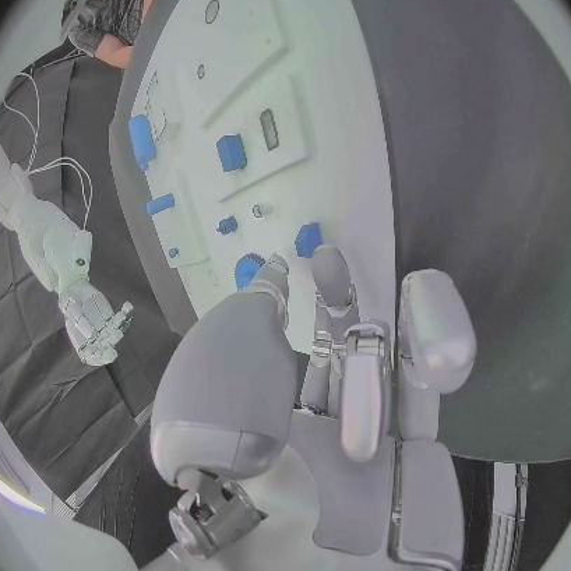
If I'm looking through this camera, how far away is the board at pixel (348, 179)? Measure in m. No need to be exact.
The estimated depth of the board at pixel (348, 179) from the camera is 0.12 m.
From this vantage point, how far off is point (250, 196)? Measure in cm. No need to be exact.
The camera is separated from point (250, 196) by 17 cm.
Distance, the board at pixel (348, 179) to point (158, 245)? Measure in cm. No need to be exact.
The segment joining the board at pixel (348, 179) and point (158, 245) has a length of 45 cm.
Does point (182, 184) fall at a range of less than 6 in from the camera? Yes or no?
No.
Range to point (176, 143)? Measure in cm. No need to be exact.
From the lens, point (176, 143) is about 20 cm away.
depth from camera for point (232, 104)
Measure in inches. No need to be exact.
Seen from the camera, point (232, 104) lies at a depth of 5 in.
